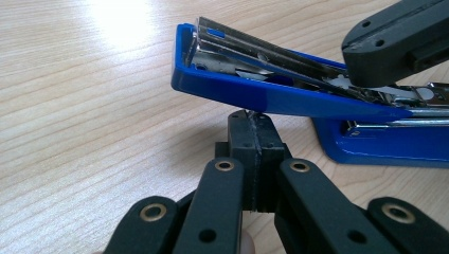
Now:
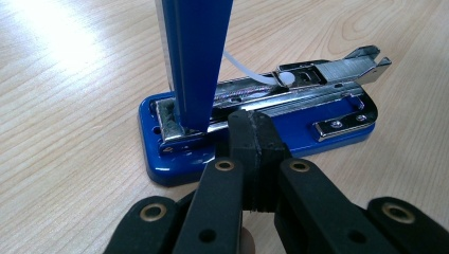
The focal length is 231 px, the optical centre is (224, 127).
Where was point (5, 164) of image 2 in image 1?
[210, 113]
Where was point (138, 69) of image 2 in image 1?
hidden
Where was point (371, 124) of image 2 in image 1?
out of view
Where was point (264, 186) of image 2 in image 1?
on the gripper
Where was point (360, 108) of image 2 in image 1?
out of view
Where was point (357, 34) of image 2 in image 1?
out of view
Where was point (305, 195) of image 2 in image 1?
on the gripper
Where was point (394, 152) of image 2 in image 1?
out of view
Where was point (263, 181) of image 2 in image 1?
on the gripper
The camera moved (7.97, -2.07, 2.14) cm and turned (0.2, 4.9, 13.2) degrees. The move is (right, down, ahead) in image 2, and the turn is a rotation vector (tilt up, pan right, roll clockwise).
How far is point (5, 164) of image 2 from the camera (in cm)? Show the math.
Match in image 1: (210, 113)
Lens distortion: small
Without the rotation = (210, 113) rotated by (-0.2, -4.9, -13.2) degrees = (187, 120)
Shift in x = 187 - 5 = 182 px
Pixels from centre = 187 - 224 = -37 px
Depth = (focal length * move right - pixels from centre * move ahead) / shift = (231 * 7.97 - (-37) * 2.14) / 182 = (1841.07 - (-79.18)) / 182 = 1920.25 / 182 = 10.6 cm
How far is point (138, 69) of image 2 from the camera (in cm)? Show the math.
Match in image 1: hidden, so can't triangulate
Depth: about 14.8 cm
